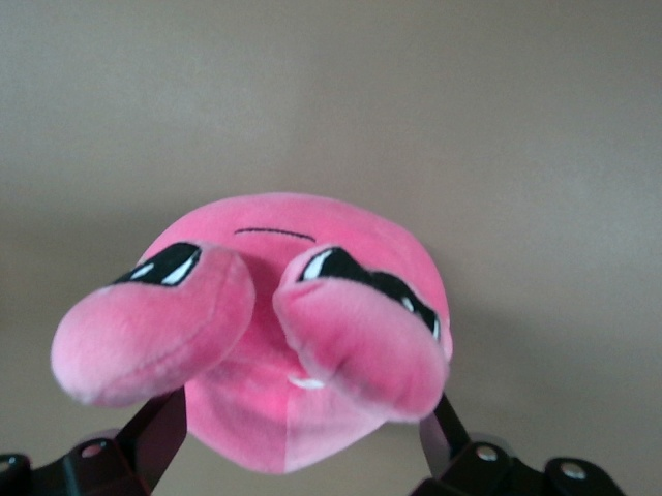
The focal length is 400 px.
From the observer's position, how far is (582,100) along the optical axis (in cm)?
26.8

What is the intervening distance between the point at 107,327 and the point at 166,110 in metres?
0.23

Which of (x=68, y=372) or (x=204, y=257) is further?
(x=204, y=257)

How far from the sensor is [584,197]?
276mm

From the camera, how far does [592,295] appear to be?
0.28 meters

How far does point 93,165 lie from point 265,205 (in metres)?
0.19

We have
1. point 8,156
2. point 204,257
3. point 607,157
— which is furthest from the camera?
point 8,156

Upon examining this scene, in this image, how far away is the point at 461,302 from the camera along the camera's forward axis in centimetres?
28.9

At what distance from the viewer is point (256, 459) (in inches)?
6.60

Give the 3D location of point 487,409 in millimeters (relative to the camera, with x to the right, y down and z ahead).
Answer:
(115, 120, 297)

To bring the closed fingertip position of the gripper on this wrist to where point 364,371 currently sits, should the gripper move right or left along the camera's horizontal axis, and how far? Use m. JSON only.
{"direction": "right", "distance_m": 0.018}

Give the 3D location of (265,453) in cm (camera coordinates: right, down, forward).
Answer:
(-2.8, 8.4, 16.3)

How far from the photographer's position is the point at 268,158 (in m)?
0.29

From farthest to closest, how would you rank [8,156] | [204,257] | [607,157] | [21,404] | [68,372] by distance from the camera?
[21,404], [8,156], [607,157], [204,257], [68,372]

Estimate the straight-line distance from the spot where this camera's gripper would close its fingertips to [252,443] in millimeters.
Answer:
29

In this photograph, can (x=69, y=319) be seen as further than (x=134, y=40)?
No

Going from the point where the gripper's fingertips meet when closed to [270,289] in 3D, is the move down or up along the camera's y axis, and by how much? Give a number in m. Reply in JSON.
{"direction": "up", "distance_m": 0.045}

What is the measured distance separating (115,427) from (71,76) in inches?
10.66

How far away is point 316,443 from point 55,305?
0.858 ft

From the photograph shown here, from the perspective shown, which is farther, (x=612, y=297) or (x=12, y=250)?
(x=12, y=250)

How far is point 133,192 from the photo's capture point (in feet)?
0.97

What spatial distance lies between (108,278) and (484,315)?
284mm

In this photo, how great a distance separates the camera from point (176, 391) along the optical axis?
0.464 feet

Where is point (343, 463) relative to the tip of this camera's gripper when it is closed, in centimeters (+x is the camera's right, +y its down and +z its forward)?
(1.9, 10.7, 14.6)

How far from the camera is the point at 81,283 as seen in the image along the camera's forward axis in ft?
1.00

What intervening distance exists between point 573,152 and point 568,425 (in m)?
0.20

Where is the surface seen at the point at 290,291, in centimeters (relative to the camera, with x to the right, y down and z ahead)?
(-1.2, 1.1, 10.6)
